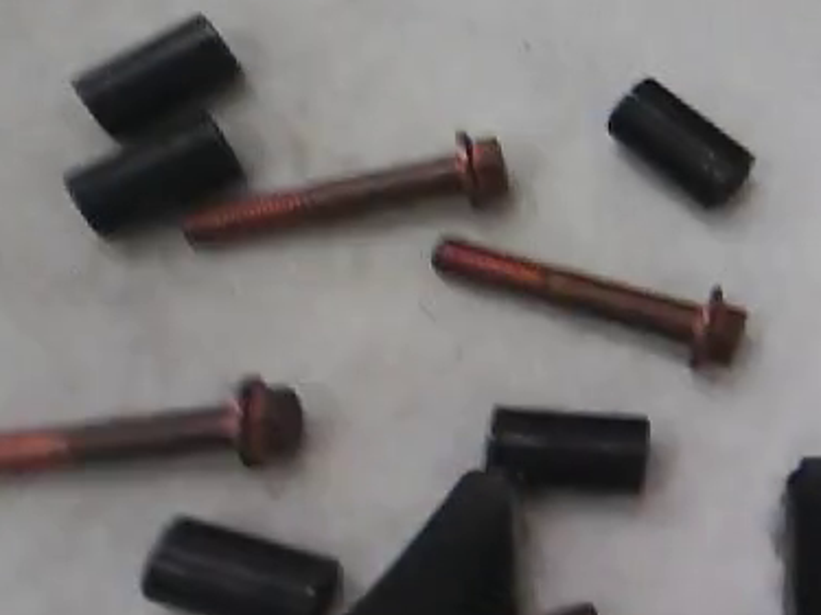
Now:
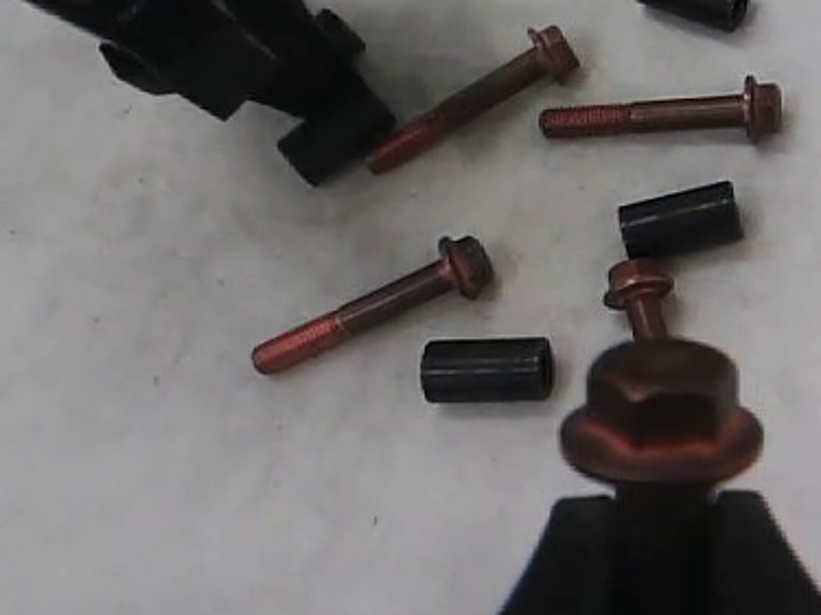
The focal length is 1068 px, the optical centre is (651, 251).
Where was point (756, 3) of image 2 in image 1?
[754, 182]
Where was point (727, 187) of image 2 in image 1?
[642, 427]
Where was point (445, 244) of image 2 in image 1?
[247, 385]
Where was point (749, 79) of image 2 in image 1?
[716, 294]
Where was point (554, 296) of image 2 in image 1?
[372, 492]
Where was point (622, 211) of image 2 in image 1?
[499, 414]
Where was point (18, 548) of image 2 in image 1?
out of view
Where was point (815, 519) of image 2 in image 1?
out of view
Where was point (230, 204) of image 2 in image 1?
out of view
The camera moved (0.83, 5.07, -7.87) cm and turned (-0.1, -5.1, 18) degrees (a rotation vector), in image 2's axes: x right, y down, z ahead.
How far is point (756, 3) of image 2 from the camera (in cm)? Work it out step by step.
In image 1: (754, 182)
Lens distortion: small
With the camera's turn undone = (754, 182) rotated by (0.1, 5.1, -18) degrees = (822, 136)
Disparity in y = 136 − 3 = 133 px
Pixels from centre = 136 − 251 = -115 px
Depth = (focal length × move down − pixels from centre × move ahead) / disparity = (1068 × 5.07 − (-115) × (-7.87)) / 133 = (5414.76 − 905.05) / 133 = 4509.71 / 133 = 33.9 cm
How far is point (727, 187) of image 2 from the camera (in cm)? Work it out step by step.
In image 1: (642, 427)
Lens distortion: small
With the camera's turn undone = (642, 427) rotated by (0.1, 5.1, -18) degrees = (791, 405)
Disparity in y = 405 − 187 = 218 px
Pixels from centre = 405 − 251 = 154 px
Depth = (focal length × move down − pixels from centre × move ahead) / disparity = (1068 × 5.07 − 154 × (-7.87)) / 218 = (5414.76 − (-1211.98)) / 218 = 6626.74 / 218 = 30.4 cm
